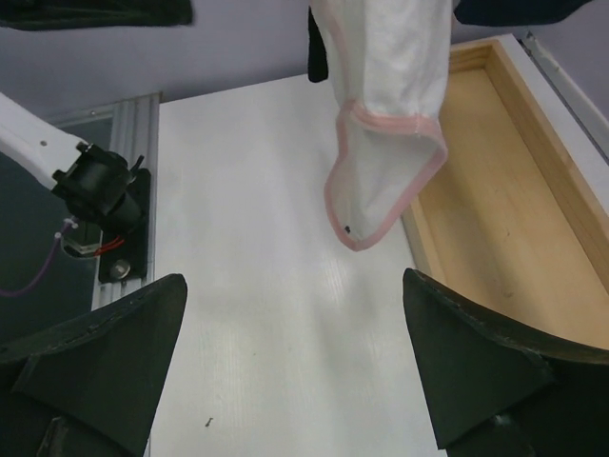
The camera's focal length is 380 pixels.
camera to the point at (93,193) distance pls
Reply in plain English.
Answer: The depth is 0.466 m.
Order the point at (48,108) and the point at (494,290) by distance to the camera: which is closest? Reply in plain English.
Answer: The point at (494,290) sits closer.
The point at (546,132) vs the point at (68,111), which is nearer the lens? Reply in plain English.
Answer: The point at (546,132), I think.
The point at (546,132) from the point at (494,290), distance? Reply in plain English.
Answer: That's roughly 0.252 m.
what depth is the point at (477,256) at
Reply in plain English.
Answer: Close to 0.509 m.
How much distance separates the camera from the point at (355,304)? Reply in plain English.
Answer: Somewhere near 0.497 m.
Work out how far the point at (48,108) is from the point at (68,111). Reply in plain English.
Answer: 0.037 m or so.
